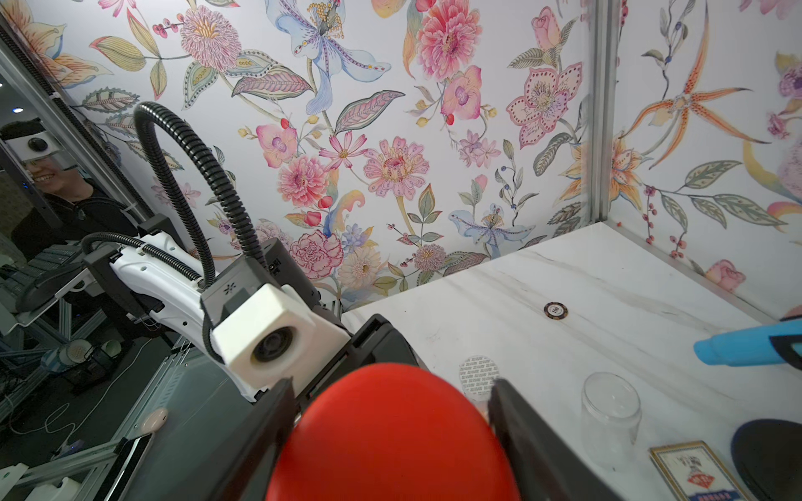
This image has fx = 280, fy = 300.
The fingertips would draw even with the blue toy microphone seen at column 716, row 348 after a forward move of 15.8 centimeters.
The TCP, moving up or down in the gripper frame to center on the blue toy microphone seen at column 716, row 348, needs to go 14.1 centimeters down.
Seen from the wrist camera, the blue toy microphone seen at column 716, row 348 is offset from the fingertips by 34.3 centimeters right.
